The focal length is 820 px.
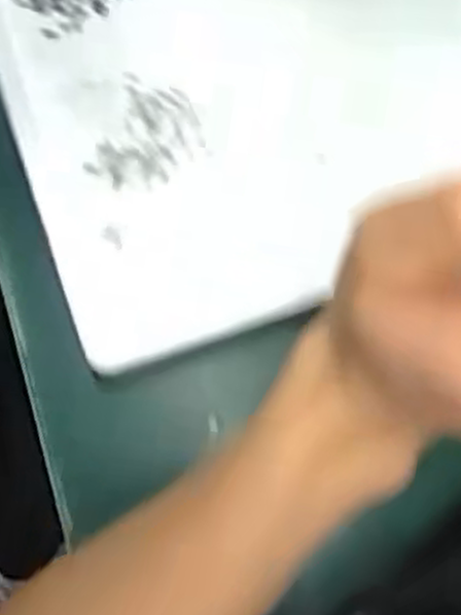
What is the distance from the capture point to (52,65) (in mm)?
395

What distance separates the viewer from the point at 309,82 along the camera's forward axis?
395 millimetres

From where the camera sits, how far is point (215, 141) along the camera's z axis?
15.32 inches

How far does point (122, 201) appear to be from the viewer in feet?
1.253

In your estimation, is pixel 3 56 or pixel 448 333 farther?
pixel 3 56

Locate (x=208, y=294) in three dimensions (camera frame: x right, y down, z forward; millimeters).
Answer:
(-10, -6, 367)

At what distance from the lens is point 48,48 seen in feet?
1.302

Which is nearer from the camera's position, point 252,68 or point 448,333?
point 448,333

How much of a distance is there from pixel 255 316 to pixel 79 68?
0.151 m

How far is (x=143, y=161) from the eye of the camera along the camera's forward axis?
1.269ft

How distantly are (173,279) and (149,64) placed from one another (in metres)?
0.110

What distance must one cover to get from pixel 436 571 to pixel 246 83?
0.238 m

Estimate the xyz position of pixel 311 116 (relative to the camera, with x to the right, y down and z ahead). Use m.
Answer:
(0.039, -0.093, 0.393)

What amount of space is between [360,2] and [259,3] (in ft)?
0.168

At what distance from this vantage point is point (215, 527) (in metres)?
0.295

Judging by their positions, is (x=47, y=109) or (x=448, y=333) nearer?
(x=448, y=333)

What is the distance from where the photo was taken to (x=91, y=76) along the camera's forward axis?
394mm

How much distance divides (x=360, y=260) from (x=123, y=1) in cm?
24.6

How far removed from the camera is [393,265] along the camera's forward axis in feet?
0.689

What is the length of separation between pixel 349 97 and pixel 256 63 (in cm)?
4.9

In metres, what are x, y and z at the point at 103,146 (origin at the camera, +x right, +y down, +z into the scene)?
(-0.061, -0.077, 0.388)
